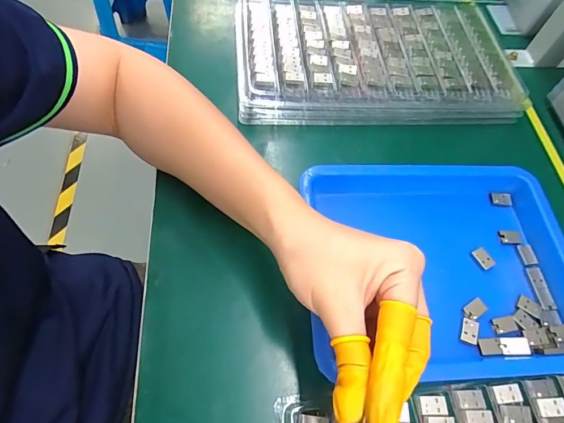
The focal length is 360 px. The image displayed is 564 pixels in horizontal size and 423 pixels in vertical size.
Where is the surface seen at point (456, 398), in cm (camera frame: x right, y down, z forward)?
(12.1, 13.0, 25.0)

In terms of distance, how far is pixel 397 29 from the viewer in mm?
411

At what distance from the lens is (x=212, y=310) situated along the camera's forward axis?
0.270 meters

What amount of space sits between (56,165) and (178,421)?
1.183 meters

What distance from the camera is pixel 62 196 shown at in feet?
3.777

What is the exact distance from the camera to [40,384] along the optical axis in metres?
0.300

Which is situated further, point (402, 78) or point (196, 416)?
point (402, 78)

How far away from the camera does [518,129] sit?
0.392 metres

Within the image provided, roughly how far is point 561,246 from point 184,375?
1.032 feet

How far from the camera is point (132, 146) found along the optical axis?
0.317 m

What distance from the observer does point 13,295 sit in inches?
10.13

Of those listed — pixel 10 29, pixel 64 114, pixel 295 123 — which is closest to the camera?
pixel 10 29

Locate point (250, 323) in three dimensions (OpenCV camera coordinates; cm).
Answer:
(-2.4, 8.3, 26.9)

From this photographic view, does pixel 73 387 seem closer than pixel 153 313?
No

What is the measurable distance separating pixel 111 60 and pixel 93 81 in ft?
0.073

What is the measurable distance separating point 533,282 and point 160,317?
298 millimetres

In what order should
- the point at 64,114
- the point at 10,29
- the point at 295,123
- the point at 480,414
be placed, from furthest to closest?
the point at 295,123
the point at 64,114
the point at 480,414
the point at 10,29

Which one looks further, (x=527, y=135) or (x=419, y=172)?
(x=527, y=135)

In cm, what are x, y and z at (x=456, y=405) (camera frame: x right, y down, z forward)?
(12.0, 13.4, 24.9)

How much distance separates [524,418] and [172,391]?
24.0cm

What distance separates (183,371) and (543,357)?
25.2 centimetres

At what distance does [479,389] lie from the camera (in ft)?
0.830

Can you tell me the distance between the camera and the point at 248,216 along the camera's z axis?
0.769ft
